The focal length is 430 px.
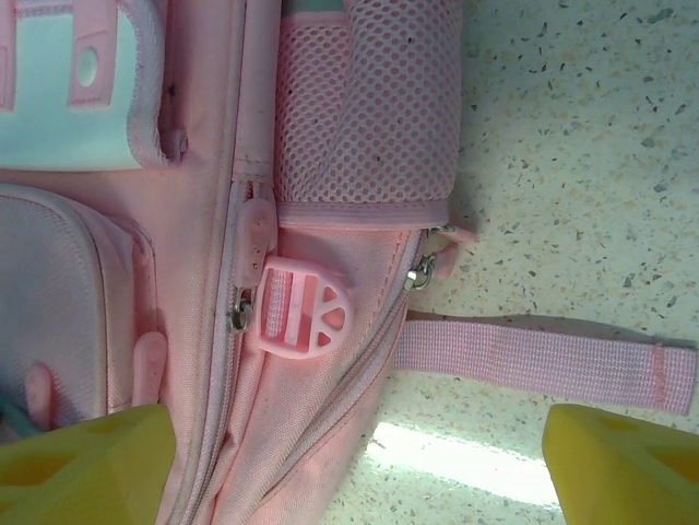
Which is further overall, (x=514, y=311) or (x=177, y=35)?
(x=514, y=311)

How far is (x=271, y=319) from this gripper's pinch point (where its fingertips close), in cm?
6.5

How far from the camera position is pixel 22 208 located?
0.498ft

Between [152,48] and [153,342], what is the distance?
0.100 m

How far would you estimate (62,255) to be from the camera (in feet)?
0.481

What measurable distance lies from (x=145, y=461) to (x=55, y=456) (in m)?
0.016

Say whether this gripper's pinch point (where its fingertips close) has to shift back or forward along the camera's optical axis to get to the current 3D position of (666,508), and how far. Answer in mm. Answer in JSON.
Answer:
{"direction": "back", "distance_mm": 35}

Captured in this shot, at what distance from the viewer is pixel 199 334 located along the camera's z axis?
0.149 metres

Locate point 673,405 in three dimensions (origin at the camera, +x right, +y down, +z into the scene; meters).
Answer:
(0.125, 0.053, 0.164)

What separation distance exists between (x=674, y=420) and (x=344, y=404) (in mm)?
128

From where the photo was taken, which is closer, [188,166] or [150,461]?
[150,461]

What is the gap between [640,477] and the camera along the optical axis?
0.207ft

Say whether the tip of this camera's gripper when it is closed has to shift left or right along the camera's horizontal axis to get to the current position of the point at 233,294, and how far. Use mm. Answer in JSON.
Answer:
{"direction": "left", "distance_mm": 41}

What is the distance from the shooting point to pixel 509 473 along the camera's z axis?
19.0 cm

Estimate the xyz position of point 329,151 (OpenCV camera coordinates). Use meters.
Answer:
(-0.007, -0.039, 0.146)

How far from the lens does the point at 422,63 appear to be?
0.140m

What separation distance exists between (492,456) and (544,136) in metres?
0.141

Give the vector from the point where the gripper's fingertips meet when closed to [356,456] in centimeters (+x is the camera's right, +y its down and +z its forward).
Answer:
(0.1, 6.3, 12.6)

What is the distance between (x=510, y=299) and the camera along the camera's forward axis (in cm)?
18.2

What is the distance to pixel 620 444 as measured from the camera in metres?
0.070

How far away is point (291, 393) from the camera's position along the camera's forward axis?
0.496 feet

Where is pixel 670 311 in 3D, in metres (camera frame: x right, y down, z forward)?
(0.121, 0.017, 0.161)

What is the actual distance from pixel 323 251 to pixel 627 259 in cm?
11.8

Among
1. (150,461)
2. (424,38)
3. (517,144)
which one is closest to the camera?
(150,461)

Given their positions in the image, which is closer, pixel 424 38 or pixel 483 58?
pixel 424 38

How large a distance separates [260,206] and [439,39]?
0.081 m

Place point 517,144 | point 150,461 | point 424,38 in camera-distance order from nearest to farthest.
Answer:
point 150,461, point 424,38, point 517,144
